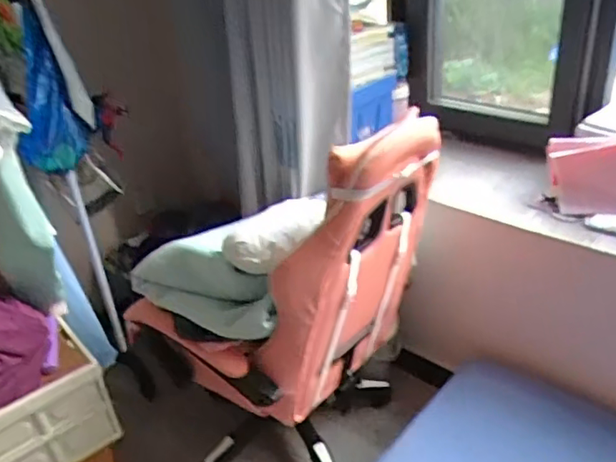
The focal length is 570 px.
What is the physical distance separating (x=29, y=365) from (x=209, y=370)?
35.5 centimetres

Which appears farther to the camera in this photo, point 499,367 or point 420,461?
point 499,367

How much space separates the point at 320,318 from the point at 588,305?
0.84 m

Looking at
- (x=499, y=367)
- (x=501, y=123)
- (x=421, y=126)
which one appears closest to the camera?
(x=421, y=126)

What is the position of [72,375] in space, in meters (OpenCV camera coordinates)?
(-0.484, 0.299, 1.217)

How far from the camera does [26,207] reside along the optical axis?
1188 mm

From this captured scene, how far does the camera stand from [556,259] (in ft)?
4.85

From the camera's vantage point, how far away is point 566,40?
1708 millimetres

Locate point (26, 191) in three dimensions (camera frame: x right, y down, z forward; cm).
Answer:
(-56.9, -8.0, 120.2)

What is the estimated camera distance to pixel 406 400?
1744mm

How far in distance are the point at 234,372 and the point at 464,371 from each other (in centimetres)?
68.8

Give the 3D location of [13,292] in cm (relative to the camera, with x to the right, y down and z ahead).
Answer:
(-63.6, 13.2, 128.7)

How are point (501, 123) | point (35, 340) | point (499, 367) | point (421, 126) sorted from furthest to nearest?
point (501, 123)
point (499, 367)
point (35, 340)
point (421, 126)

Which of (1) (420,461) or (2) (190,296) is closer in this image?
(2) (190,296)

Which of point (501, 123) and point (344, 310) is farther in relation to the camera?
point (501, 123)

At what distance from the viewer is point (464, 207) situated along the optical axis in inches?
60.25

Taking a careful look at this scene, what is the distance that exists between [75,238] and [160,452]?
627 millimetres

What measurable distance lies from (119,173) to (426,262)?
2.815 ft

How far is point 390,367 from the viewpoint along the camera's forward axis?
1715mm

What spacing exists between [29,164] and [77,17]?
0.36 metres

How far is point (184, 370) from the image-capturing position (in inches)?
54.83

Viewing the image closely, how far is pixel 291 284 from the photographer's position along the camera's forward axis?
3.515ft

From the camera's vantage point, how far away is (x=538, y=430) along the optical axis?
4.720ft
